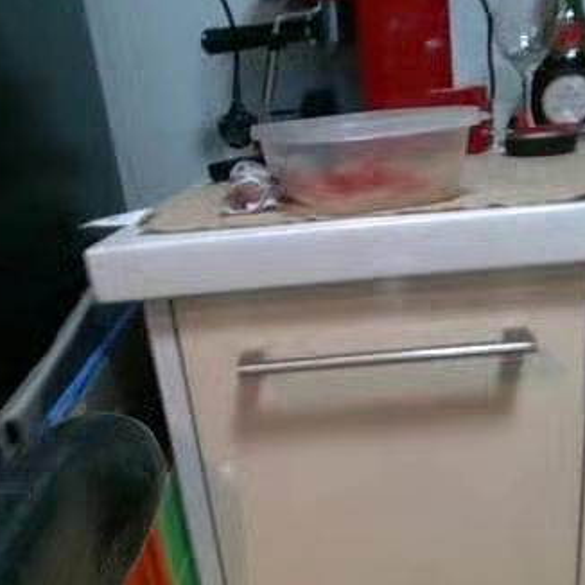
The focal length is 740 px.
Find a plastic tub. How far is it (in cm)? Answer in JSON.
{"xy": [377, 160], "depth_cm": 48.4}
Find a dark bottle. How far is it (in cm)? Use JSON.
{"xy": [569, 81], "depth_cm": 85.2}
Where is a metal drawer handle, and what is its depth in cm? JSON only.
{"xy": [517, 345], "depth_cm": 49.6}
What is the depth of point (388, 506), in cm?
58.3
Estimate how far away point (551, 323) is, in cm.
51.2
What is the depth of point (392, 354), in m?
0.51
